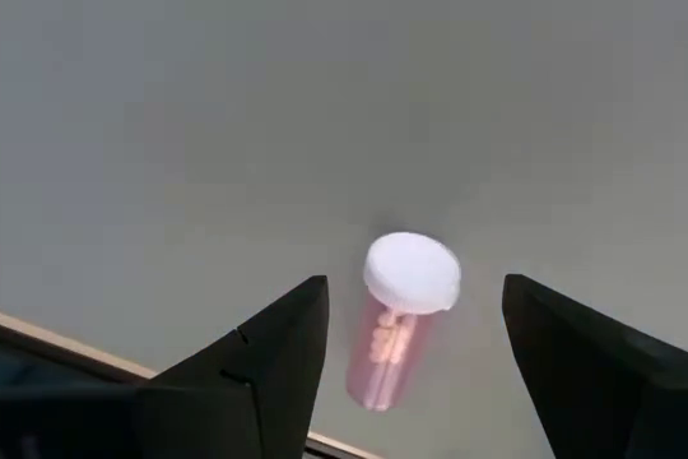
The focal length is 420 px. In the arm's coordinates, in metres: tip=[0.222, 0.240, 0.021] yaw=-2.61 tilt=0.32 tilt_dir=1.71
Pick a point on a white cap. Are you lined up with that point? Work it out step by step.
White cap: at (399, 306)
Going straight down, the gripper lands at: (424, 289)
Offset right in the image ≈ -0.007 m
Offset up in the image ≈ -0.004 m
Image right, in the arm's axes = (cos(yaw), sin(yaw)) = (cos(-2.61), sin(-2.61)) = (-0.862, -0.507)
Image up, in the arm's axes = (-sin(yaw), cos(yaw)) = (0.507, -0.862)
Move = offset right * image right + offset up * image up = -0.007 * (-0.862, -0.507) + (-0.004) * (0.507, -0.862) = (0.004, 0.007) m
New position = tip + move = (0.222, 0.240) + (0.004, 0.007) = (0.226, 0.247) m
Length of the move = sqrt(0.004^2 + 0.007^2) = 0.008 m
Lined up (within 0.02 m)? 0.008 < 0.02, so yes
